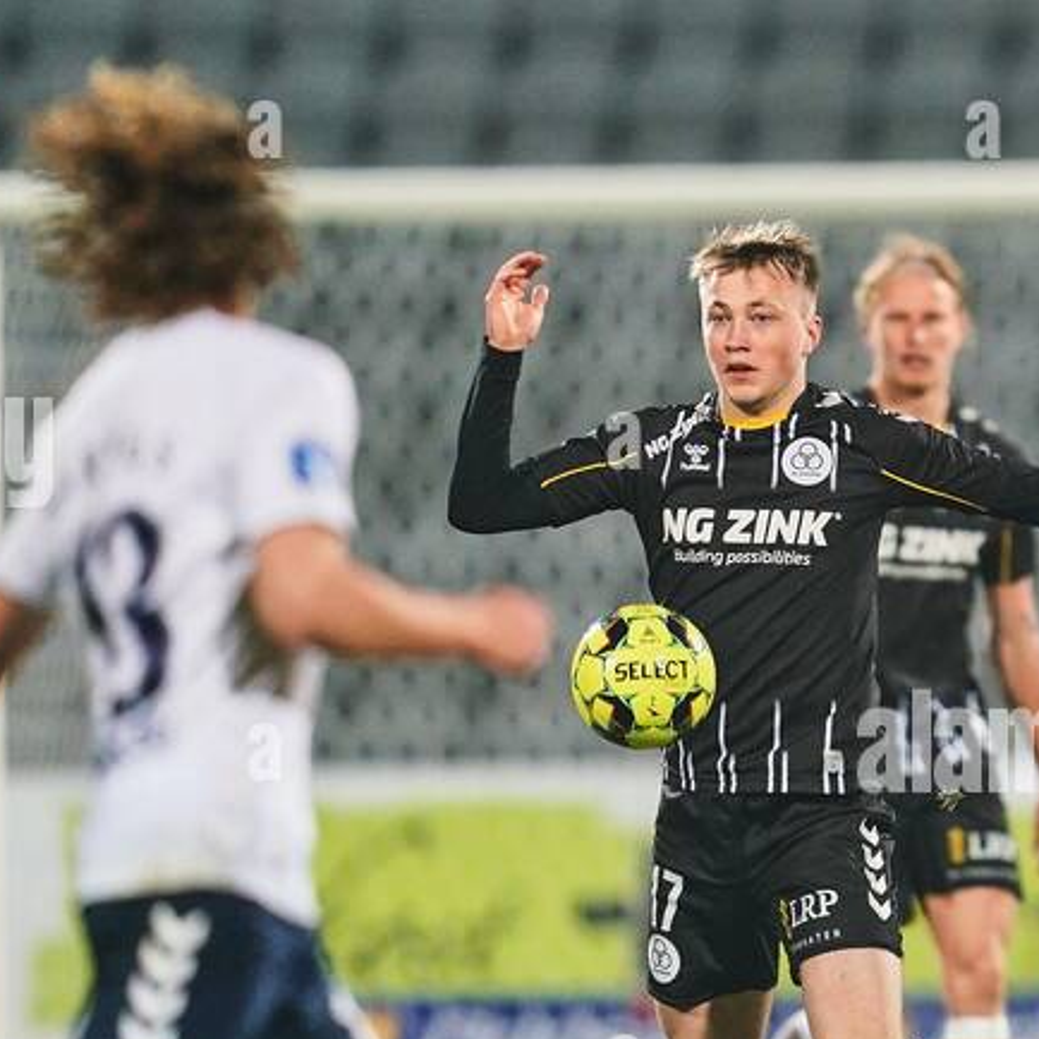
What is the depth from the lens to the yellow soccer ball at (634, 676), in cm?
664.1
